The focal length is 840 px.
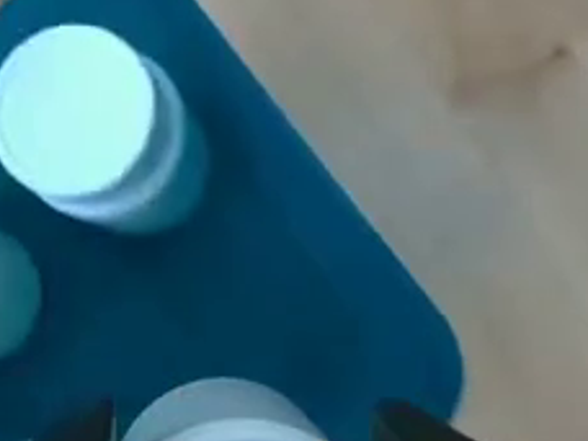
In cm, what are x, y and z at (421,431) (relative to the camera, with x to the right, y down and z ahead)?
(1.4, 2.4, 9.8)

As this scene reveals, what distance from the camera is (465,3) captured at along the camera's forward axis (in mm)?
211

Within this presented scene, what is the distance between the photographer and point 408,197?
21.0 centimetres

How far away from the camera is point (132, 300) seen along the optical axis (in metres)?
0.20

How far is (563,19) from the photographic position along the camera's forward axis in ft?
0.69

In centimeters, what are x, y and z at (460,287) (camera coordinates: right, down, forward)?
(3.9, 1.6, 20.8)

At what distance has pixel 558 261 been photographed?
0.683 ft

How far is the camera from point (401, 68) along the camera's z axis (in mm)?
210

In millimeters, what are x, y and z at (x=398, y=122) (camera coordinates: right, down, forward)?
(24, -23, 210)

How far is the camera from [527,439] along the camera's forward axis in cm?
20.7

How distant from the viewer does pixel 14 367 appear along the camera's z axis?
0.654 feet

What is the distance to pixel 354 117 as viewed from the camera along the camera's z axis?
211 millimetres
